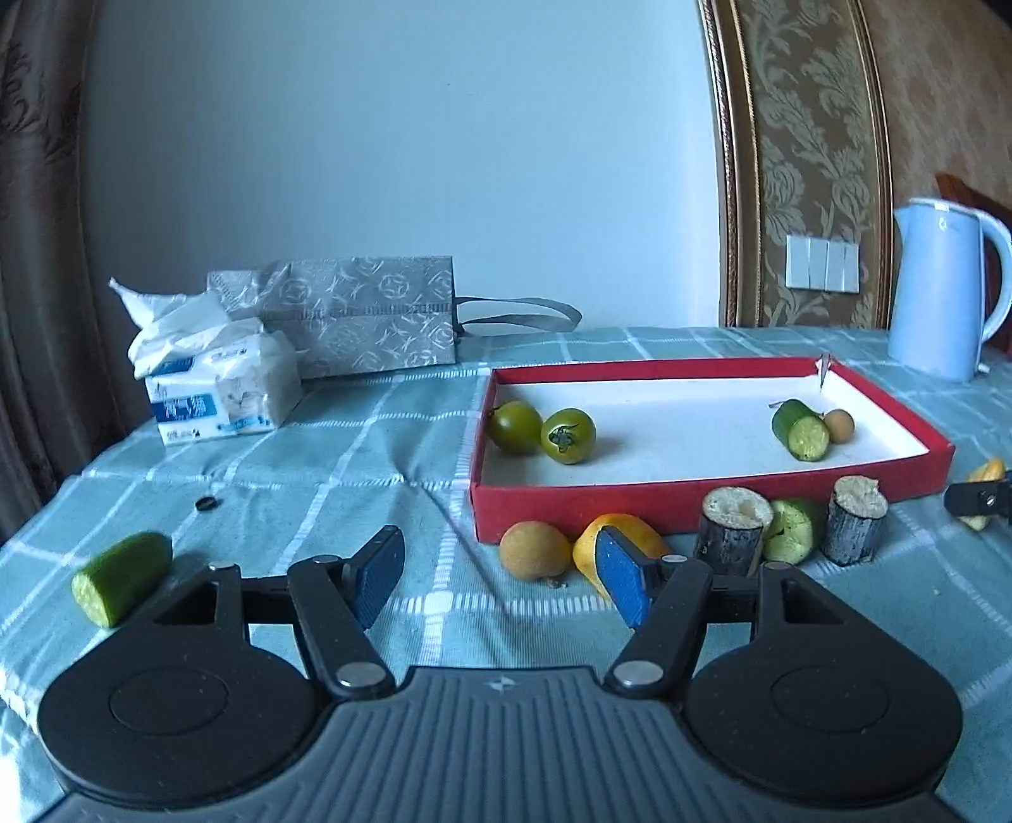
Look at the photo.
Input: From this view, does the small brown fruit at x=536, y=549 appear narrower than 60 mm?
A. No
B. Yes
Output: B
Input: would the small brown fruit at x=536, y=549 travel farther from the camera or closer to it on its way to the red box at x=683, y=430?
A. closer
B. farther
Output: B
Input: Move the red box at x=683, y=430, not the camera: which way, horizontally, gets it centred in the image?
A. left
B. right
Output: A
